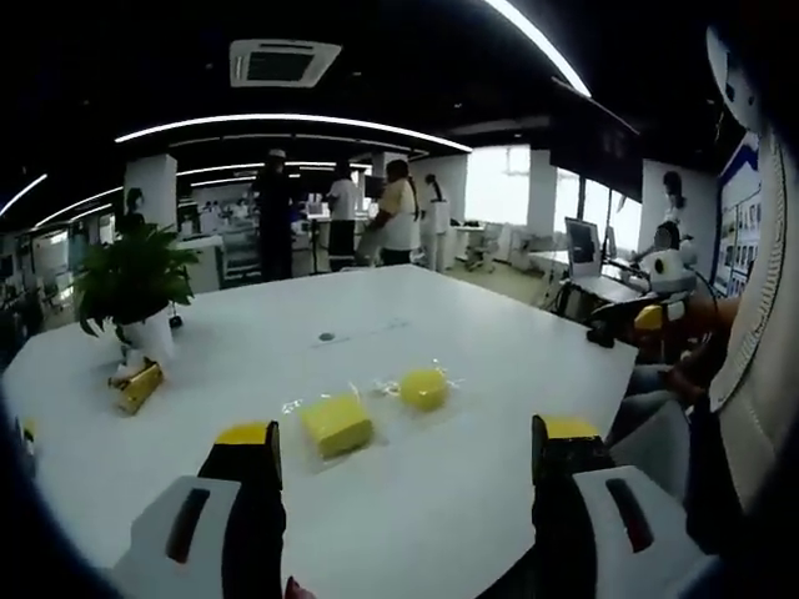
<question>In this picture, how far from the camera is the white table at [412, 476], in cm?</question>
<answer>28 cm</answer>
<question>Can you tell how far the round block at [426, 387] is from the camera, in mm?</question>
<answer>414 mm</answer>
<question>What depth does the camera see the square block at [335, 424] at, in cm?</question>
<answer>32 cm</answer>
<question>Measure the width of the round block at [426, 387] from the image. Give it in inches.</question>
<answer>3 in</answer>
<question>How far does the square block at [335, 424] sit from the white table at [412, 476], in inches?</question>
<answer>5 in</answer>
